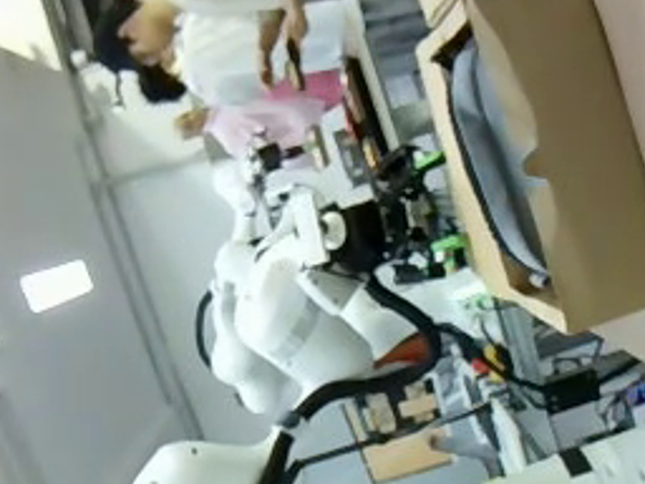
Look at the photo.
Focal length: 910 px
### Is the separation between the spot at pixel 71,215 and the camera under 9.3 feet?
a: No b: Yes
a

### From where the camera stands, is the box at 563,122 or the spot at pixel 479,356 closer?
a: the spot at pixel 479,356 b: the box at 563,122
b

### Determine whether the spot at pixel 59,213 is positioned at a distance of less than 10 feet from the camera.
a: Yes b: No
b

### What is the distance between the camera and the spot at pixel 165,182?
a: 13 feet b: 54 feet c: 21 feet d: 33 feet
c

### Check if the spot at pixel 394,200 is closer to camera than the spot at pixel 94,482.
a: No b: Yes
b

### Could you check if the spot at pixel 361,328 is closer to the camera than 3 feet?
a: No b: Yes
a

